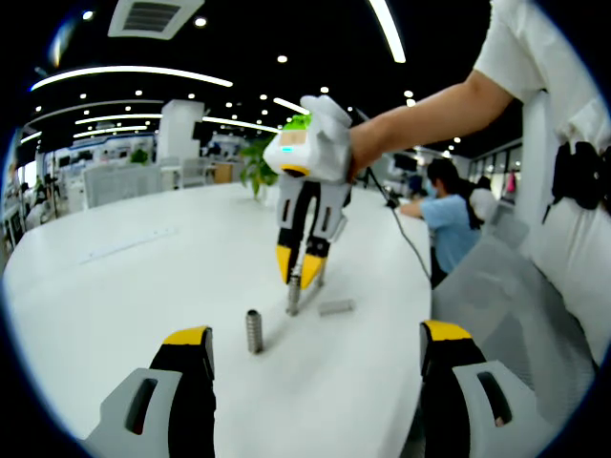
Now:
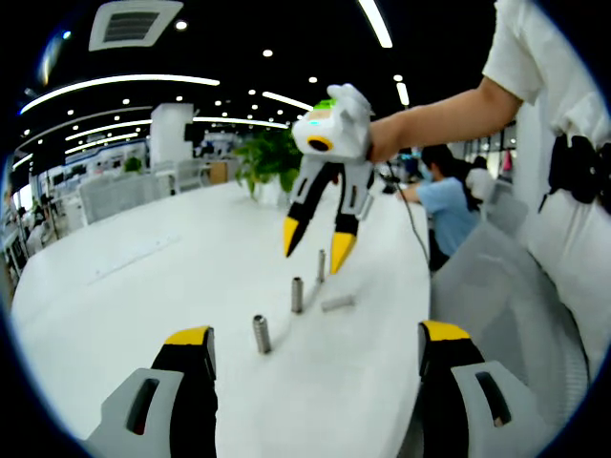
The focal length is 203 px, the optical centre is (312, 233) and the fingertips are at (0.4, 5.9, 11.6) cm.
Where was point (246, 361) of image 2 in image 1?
[239, 358]
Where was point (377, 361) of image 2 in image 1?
[375, 365]
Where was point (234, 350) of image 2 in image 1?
[225, 346]
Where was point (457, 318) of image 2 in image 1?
[459, 321]
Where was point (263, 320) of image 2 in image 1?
[256, 317]
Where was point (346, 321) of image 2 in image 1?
[344, 325]
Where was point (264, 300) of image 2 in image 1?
[260, 298]
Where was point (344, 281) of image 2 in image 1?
[343, 286]
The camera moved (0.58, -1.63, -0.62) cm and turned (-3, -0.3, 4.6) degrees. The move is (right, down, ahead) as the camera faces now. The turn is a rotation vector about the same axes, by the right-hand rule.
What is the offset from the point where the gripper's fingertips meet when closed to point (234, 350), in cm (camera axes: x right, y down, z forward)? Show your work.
Same point in image 1: (225, 346)
Lens distortion: too large to triangulate
Estimated depth ≈ 20.0 cm
Right of the camera ≈ -9.3 cm
Down from the camera ≈ 14.0 cm
Offset = (right, down, depth) − fingertips = (-9.3, 14.0, 20.0) − (0.4, 5.9, 11.6) = (-9.7, 8.1, 8.4) cm
Would closing now pinch that exact spot? no
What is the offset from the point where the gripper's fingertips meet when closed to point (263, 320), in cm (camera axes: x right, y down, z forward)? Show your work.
Same point in image 1: (256, 317)
Lens distortion: too large to triangulate
Estimated depth ≈ 18.6 cm
Right of the camera ≈ -5.0 cm
Down from the camera ≈ 8.7 cm
Offset = (right, down, depth) − fingertips = (-5.0, 8.7, 18.6) − (0.4, 5.9, 11.6) = (-5.4, 2.8, 7.0) cm
Would closing now pinch that exact spot? no
